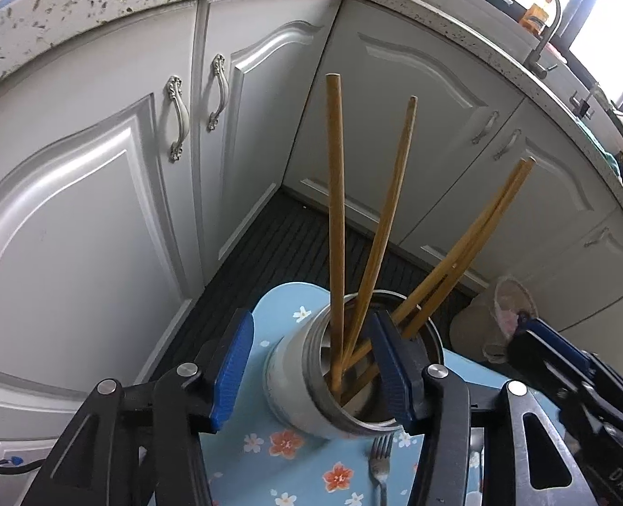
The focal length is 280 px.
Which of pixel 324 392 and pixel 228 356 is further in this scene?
pixel 324 392

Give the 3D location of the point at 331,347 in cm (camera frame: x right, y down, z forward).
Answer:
(1.1, 5.0, 14.3)

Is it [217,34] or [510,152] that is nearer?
[217,34]

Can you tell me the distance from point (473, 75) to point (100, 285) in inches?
29.58

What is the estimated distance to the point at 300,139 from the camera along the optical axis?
30.83 inches

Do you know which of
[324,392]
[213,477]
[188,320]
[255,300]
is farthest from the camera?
[255,300]

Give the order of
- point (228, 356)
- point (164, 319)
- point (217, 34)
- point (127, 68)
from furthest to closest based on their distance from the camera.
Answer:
point (164, 319), point (217, 34), point (127, 68), point (228, 356)

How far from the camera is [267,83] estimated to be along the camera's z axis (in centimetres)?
40.6

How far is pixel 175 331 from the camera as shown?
1.961 feet

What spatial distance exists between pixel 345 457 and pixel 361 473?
2.6 cm

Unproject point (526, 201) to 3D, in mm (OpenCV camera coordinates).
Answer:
(594, -139, 605)

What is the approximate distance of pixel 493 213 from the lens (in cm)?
12.4

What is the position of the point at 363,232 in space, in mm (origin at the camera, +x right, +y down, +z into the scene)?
(185, -74, 997)

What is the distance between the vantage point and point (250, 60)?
0.32 meters

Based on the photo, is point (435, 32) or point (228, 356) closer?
point (228, 356)

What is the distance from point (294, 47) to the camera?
409 millimetres

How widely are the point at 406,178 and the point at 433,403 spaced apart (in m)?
0.76

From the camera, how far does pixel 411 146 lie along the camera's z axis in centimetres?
66.1

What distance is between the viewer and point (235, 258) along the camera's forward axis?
2.697 feet

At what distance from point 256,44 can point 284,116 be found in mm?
295

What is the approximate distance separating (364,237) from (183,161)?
790mm

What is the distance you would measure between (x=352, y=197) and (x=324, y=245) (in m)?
0.19

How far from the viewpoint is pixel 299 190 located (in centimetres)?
95.1
